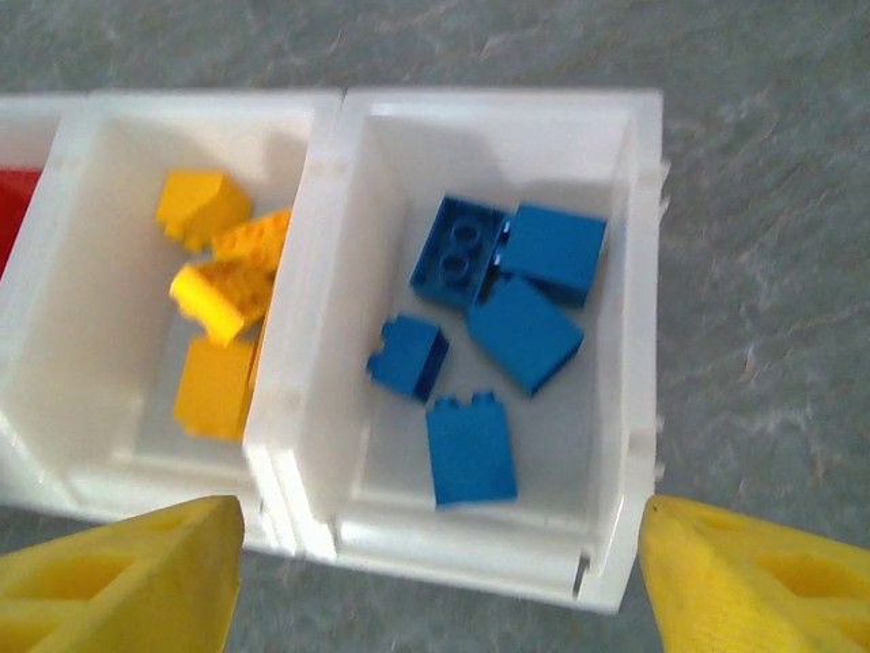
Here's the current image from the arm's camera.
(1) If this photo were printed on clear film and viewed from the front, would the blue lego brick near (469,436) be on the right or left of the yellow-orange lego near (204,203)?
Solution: right
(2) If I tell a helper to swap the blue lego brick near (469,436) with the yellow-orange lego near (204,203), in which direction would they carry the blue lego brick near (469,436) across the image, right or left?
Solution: left
